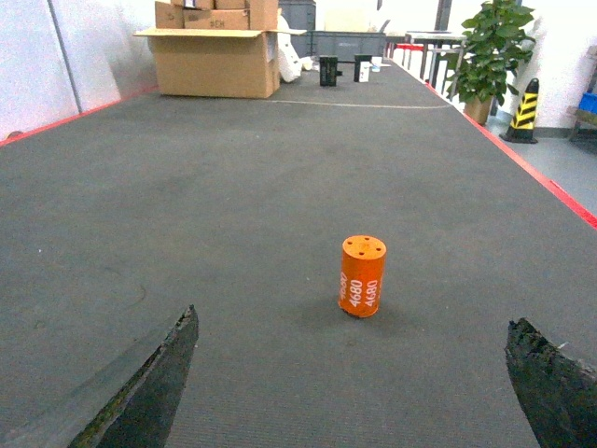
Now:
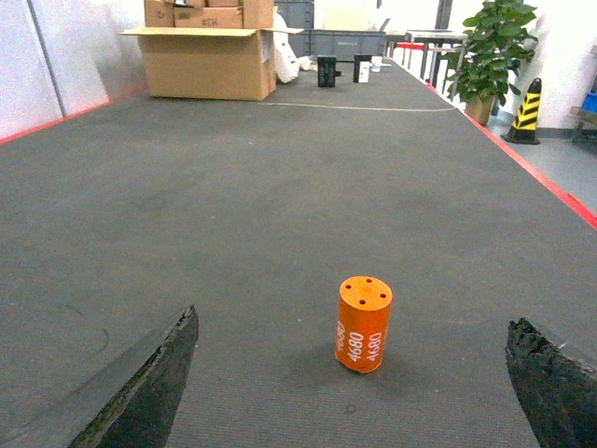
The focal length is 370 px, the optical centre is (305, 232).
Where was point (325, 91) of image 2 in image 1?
[327, 90]
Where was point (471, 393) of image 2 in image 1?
[452, 332]
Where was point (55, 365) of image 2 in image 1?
[103, 311]
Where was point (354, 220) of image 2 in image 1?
[355, 202]
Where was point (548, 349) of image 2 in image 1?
on the gripper
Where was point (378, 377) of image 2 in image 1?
[374, 320]
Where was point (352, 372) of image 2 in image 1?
[352, 317]
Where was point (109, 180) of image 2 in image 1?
[130, 168]
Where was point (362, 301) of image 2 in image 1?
[361, 253]
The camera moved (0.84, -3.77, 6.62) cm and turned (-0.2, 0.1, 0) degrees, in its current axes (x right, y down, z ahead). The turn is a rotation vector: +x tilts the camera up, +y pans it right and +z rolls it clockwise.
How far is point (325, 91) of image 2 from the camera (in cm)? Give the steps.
Match in image 1: (327, 90)
Lens distortion: small
Corrected for the turn = (327, 90) rotated by (0.2, -0.1, 0) degrees = (326, 89)
Shift in y = 89 − 91 = -2 px, too small to triangulate
Estimated depth ≈ 162.8 cm
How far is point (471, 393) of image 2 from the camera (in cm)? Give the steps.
Match in image 1: (452, 332)
Lens distortion: small
Corrected for the turn = (452, 332) rotated by (0.2, -0.1, 0) degrees = (451, 331)
Shift in y = 331 − 393 = -62 px
Pixels from centre = 331 − 232 = 99 px
Depth = (focal length × move down − pixels from centre × move ahead) ÷ shift = (370 × (-3.77) − 99 × 6.62) ÷ (-62) = (-1394.9 − 655.38) ÷ (-62) = -2050.28 ÷ (-62) = 33.1 cm
